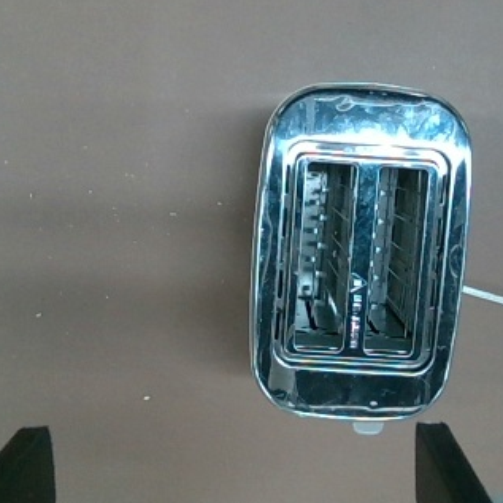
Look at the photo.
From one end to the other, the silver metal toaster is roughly 0.246 m.
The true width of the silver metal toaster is 0.153 m.
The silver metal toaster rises 0.181 m from the tabletop.
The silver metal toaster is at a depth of 0.441 m.
